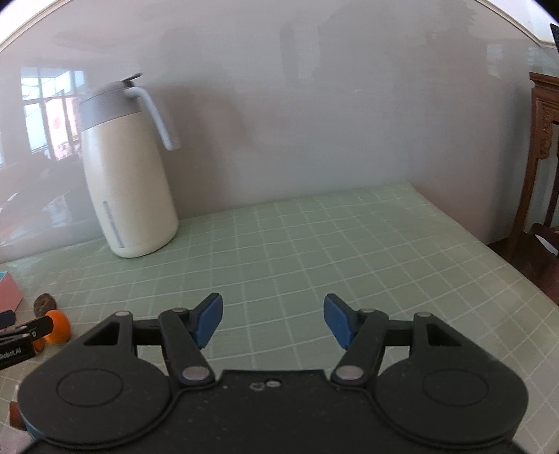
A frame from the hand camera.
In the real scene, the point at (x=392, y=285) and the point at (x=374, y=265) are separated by 0.04 meters, point to point.
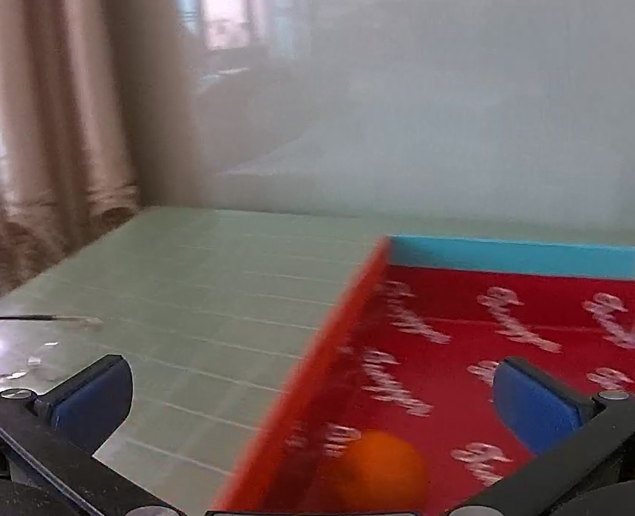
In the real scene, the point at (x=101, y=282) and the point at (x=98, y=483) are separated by 0.41 meters, point to point.
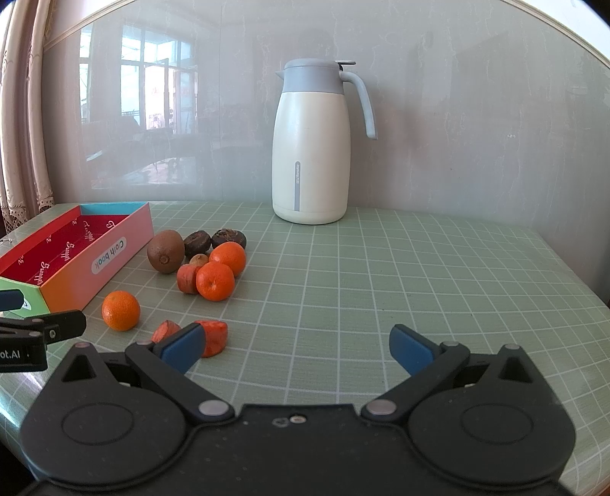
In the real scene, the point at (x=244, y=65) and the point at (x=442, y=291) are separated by 0.52 meters, point to point.
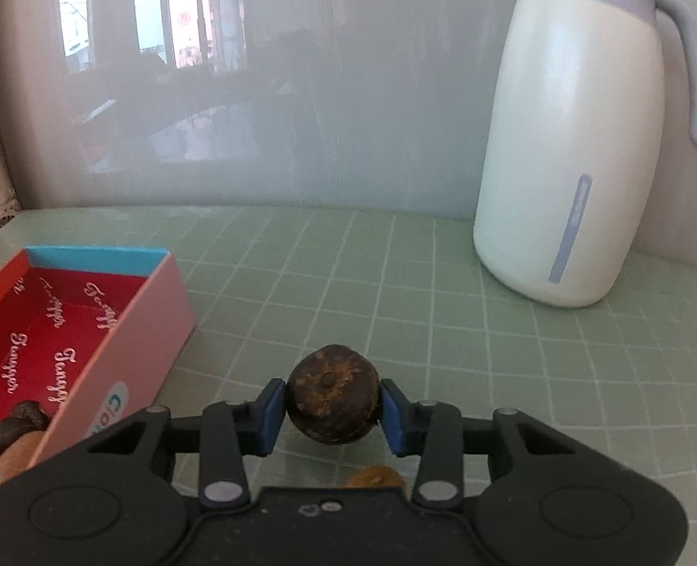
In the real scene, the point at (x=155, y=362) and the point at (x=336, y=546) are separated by 0.17 meters, point to point.
